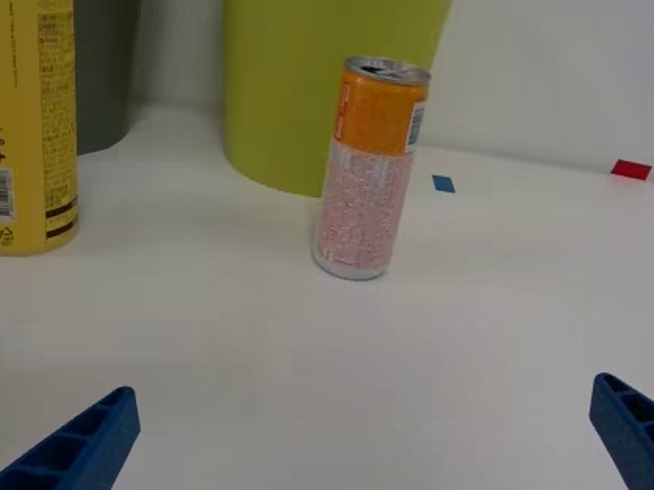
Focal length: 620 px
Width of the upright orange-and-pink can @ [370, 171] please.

Measured across, the upright orange-and-pink can @ [370, 171] comes to 5.0cm.

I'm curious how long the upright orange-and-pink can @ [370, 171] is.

The real-world length of the upright orange-and-pink can @ [370, 171] comes to approximately 14.0cm.

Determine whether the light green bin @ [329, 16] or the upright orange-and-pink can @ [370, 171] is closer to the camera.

Of the upright orange-and-pink can @ [370, 171] and the light green bin @ [329, 16], the one nearer the lens is the upright orange-and-pink can.

